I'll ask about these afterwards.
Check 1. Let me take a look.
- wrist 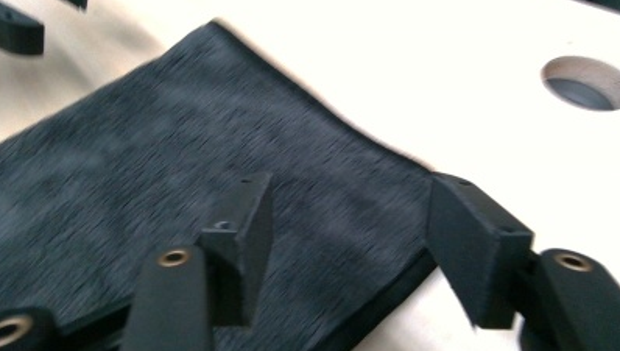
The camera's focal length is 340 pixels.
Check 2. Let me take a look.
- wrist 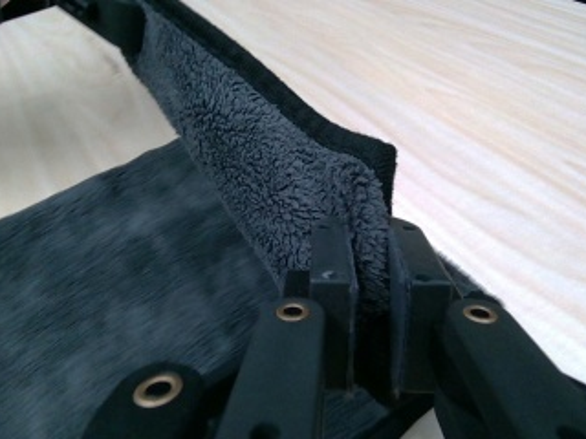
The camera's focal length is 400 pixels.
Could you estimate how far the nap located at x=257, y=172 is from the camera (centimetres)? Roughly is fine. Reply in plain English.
I'd say 11 centimetres.
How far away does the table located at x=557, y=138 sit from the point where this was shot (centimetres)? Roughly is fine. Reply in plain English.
I'd estimate 22 centimetres.
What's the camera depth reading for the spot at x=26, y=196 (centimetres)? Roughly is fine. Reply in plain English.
The camera is 25 centimetres from the spot at x=26, y=196.
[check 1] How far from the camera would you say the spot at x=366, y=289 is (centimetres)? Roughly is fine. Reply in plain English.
I'd estimate 14 centimetres.
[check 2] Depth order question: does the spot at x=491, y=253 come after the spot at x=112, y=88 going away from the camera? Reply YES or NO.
NO
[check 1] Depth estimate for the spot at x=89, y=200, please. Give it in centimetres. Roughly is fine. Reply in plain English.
Roughly 17 centimetres.
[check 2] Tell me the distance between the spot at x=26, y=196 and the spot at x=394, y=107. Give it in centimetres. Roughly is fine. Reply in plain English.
The distance is about 23 centimetres.
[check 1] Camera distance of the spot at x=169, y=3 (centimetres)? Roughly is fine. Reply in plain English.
It's 29 centimetres away.
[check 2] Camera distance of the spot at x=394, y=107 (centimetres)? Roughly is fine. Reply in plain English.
Roughly 25 centimetres.
